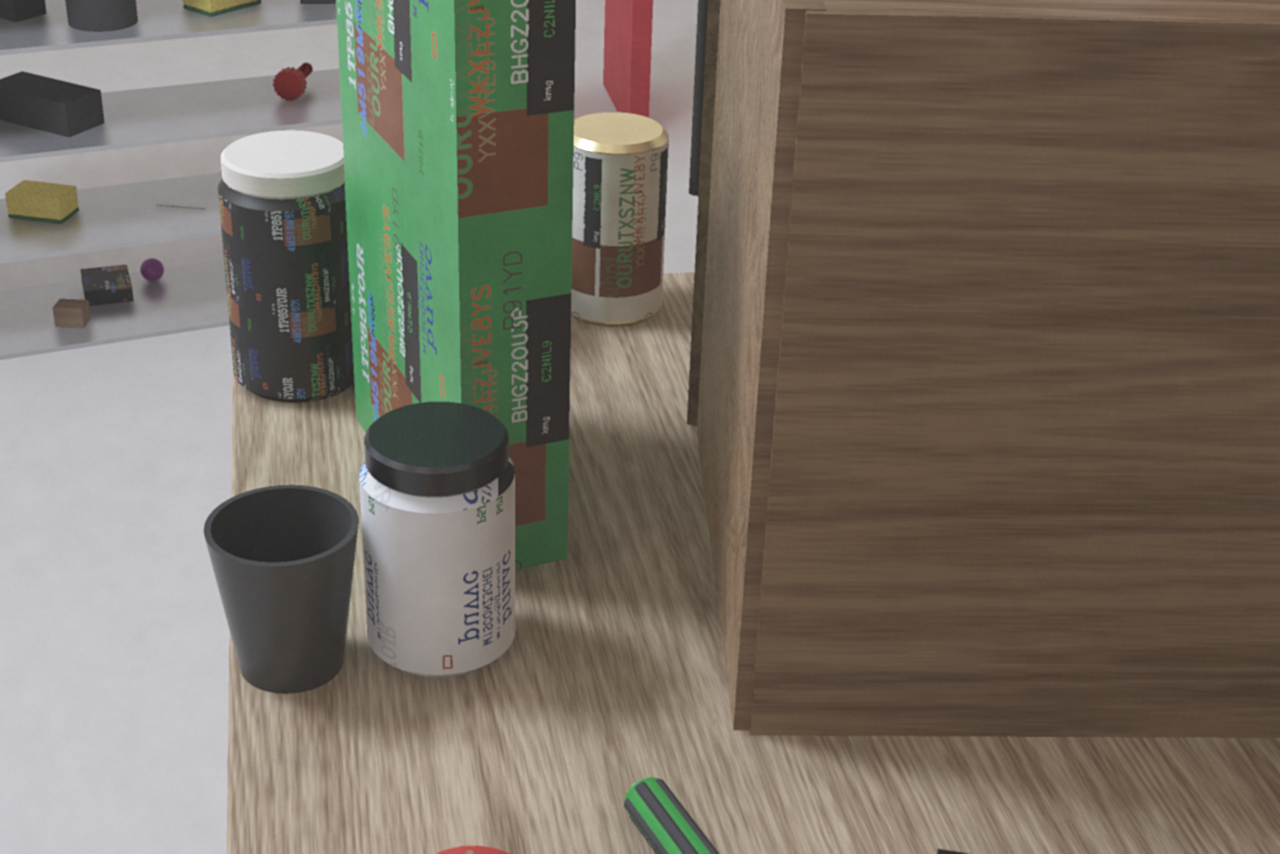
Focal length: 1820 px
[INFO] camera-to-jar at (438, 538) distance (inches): 31.1
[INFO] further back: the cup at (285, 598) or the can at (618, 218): can
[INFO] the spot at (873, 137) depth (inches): 26.4
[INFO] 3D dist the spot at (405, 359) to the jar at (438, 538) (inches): 6.4
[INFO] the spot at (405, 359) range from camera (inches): 36.4
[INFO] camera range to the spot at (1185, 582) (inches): 30.4
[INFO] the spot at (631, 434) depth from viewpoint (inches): 40.9
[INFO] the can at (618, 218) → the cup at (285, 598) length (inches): 16.3
